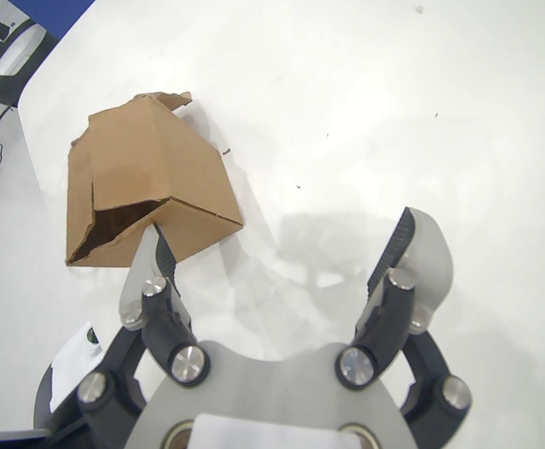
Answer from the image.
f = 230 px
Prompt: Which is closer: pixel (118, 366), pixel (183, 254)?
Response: pixel (118, 366)

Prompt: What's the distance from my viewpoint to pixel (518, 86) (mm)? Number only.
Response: 146

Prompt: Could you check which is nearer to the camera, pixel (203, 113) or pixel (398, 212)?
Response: pixel (398, 212)

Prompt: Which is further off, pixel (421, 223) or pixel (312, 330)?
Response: pixel (312, 330)

